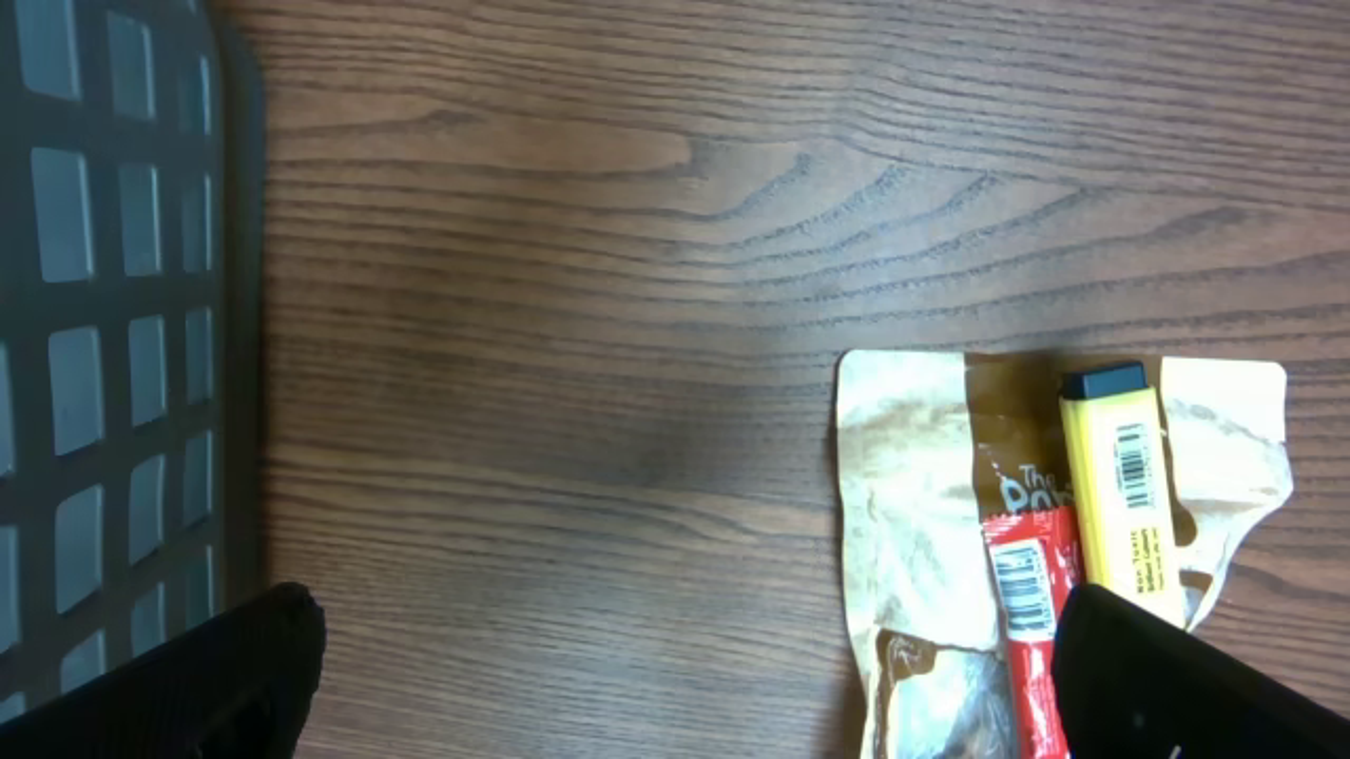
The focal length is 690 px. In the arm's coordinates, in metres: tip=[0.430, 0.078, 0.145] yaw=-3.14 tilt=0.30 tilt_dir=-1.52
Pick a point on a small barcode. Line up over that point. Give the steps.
Small barcode: at (1131, 435)
Where the gripper would land: (678, 407)
Error right in the picture ≈ 0.135 m
Error up in the picture ≈ 0.001 m
Picture right, in the arm's axes = (cos(yaw), sin(yaw)) = (cos(-3.14), sin(-3.14)) = (-1.000, -0.002)
Picture up, in the arm's axes = (-sin(yaw), cos(yaw)) = (0.002, -1.000)
Move = error right × picture right + error up × picture up = 0.135 × (-1.000, -0.002) + 0.001 × (0.002, -1.000) = (-0.135, -0.001) m
Target = tip + move = (0.430, 0.078) + (-0.135, -0.001) = (0.295, 0.077) m
Length of the move = √((-0.135)² + (-0.001)²) = 0.135 m
Lined up to begin with (within 0.02 m)? 0.135 ≥ 0.02, so no
